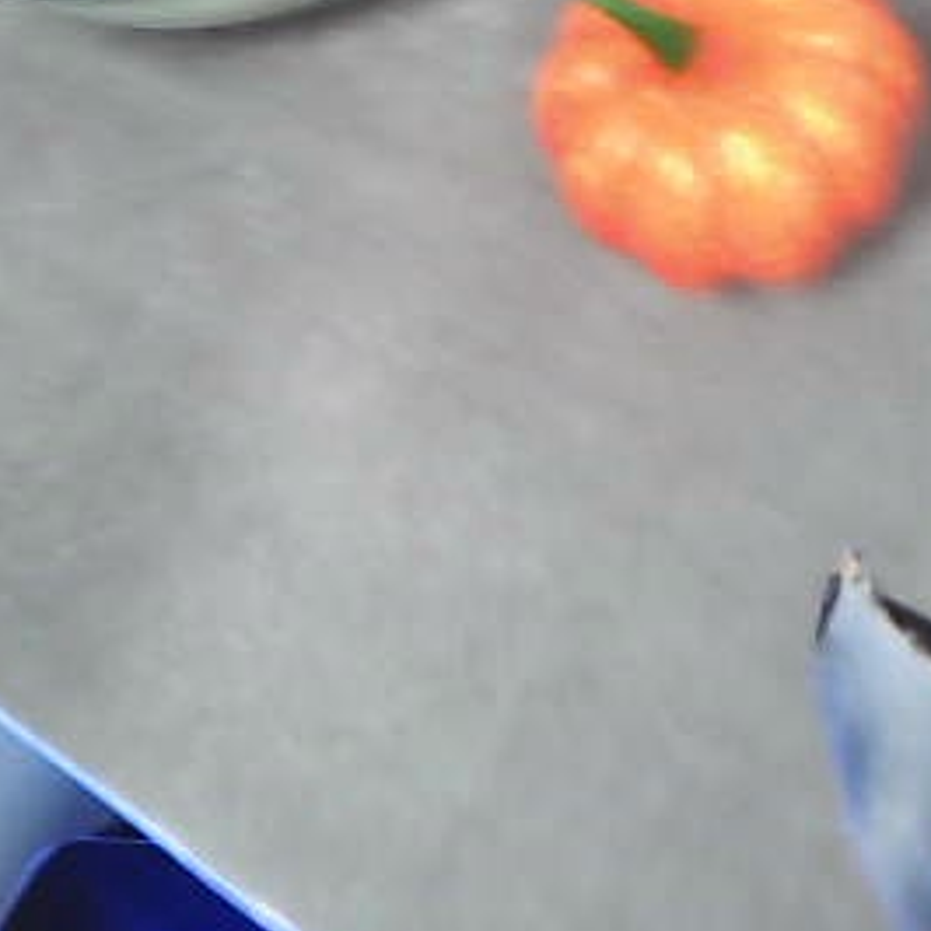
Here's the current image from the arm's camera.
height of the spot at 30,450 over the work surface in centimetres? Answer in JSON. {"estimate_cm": 0.0}
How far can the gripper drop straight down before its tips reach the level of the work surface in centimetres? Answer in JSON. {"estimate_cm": 23.4}
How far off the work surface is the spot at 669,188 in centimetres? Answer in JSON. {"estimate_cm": 4.4}
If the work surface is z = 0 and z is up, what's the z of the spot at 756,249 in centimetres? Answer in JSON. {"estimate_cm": 3.2}
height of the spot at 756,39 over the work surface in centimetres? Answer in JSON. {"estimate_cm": 5.0}
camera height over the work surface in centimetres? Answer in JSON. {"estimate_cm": 36.0}
